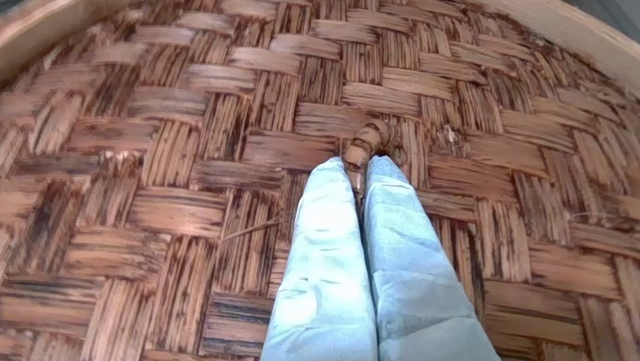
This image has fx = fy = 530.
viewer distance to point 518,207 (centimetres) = 15.3
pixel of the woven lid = 108,223
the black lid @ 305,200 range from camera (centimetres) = Not found.
